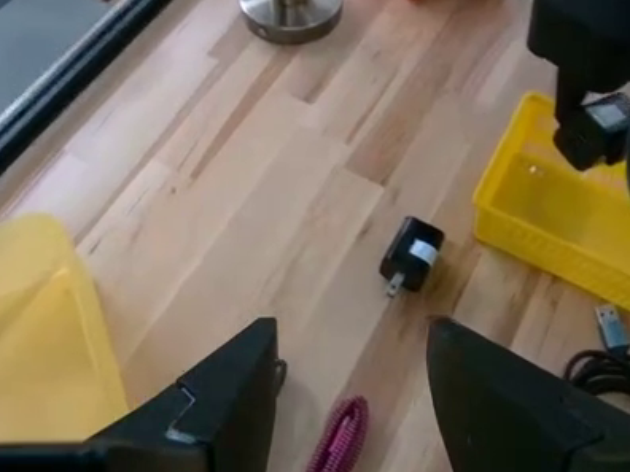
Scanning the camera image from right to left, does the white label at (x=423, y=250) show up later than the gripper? no
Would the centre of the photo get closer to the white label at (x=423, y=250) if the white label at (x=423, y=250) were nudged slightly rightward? no
